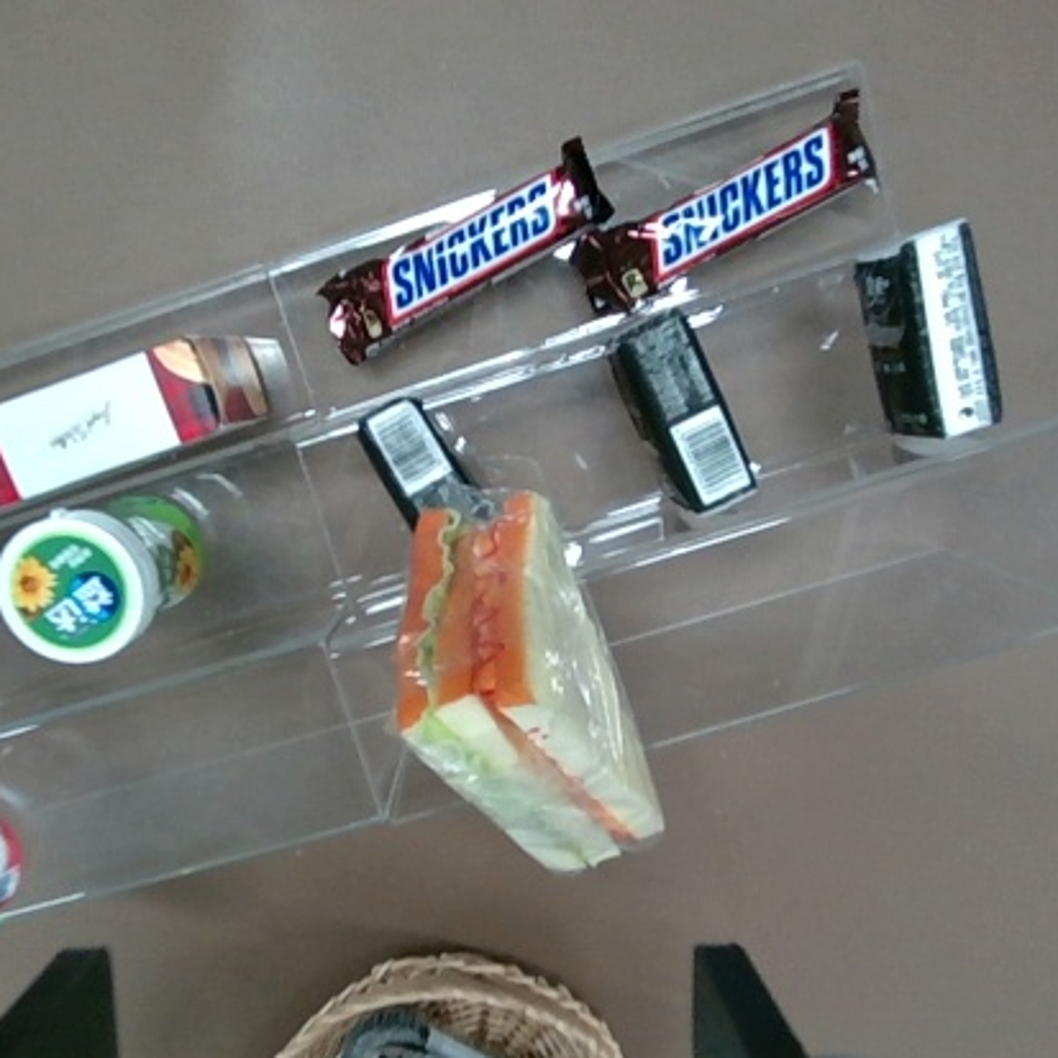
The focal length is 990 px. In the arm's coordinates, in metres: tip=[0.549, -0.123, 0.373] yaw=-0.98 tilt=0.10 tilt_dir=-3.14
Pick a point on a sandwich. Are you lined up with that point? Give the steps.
Sandwich: at (518, 680)
Where the gripper would land: (464, 720)
Error right in the image ≈ 0.015 m
Error up in the image ≈ 0.012 m
Image right, in the arm's axes = (cos(yaw), sin(yaw)) = (cos(-0.98), sin(-0.98)) = (0.557, -0.830)
Image up, in the arm's axes = (-sin(yaw), cos(yaw)) = (0.830, 0.557)
Move = error right × image right + error up × image up = 0.015 × (0.557, -0.830) + 0.012 × (0.830, 0.557) = (0.018, -0.006) m
Target = tip + move = (0.549, -0.123) + (0.018, -0.006) = (0.567, -0.129) m
Distance to move = √(0.018² + (-0.006)²) = 0.019 m
Lined up (within 0.02 m)? 0.019 < 0.02, so yes
